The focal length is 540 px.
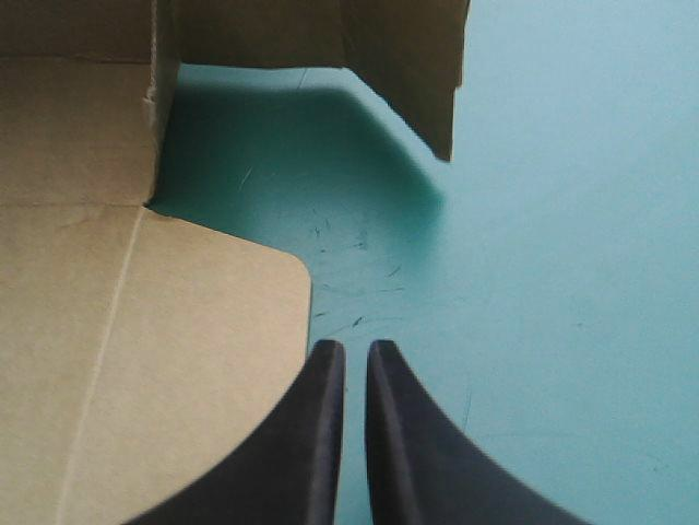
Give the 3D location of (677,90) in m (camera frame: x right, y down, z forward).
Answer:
(0.181, -0.081, 0.299)

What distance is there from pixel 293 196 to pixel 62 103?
0.148m

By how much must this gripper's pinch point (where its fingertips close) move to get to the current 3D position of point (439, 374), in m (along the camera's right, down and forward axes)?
(0.038, 0.028, 0.113)

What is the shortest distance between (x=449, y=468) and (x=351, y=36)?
25.2 centimetres

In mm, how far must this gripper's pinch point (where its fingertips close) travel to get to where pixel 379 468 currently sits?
33

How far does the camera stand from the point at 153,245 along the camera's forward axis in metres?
0.267

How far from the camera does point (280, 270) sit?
0.260 metres

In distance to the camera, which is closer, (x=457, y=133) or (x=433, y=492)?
(x=433, y=492)

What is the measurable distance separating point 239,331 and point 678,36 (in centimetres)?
29.8

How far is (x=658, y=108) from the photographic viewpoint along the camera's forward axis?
29.4cm

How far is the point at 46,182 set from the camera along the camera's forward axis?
0.286 m

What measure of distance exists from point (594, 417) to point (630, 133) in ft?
0.497

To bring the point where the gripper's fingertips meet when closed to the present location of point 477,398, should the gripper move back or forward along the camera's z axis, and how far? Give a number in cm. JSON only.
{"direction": "forward", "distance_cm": 10.8}

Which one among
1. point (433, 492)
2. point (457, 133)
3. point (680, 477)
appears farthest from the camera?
point (457, 133)

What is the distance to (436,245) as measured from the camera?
0.870ft

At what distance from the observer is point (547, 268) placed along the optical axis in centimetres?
25.6

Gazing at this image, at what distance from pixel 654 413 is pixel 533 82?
182 millimetres

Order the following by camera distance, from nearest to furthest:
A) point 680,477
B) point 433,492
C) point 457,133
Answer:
1. point 433,492
2. point 680,477
3. point 457,133

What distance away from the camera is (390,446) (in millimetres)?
79

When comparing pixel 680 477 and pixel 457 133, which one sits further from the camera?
pixel 457 133

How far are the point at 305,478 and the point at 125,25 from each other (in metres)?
0.300

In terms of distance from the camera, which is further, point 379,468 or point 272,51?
point 272,51

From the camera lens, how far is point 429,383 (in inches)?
9.22

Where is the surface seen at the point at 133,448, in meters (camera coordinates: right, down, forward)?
(-0.087, 0.085, 0.220)

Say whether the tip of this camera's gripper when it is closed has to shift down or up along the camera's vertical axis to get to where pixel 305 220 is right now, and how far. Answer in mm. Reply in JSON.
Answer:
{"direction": "up", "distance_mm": 41}

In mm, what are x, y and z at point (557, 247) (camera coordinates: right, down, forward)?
(101, 5, 261)

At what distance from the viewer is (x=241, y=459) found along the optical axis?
73mm
